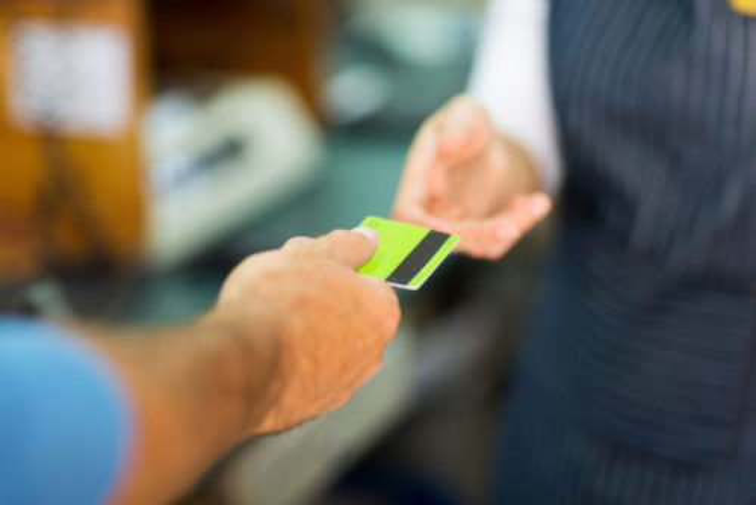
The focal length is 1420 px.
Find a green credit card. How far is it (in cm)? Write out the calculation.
Position in the image: (405, 251)
Endpoints: (360, 268), (451, 251)
Apparent span = √((451 − 360)² + (268 − 251)²) = 93 px
Real span ≈ 5.2 cm
Depth = focal length × real span / apparent span = 1420 × 5.2 / 93 = 79.4 cm
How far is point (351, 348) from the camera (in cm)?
73.4
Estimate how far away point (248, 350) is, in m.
0.672
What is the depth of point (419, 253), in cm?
80.2
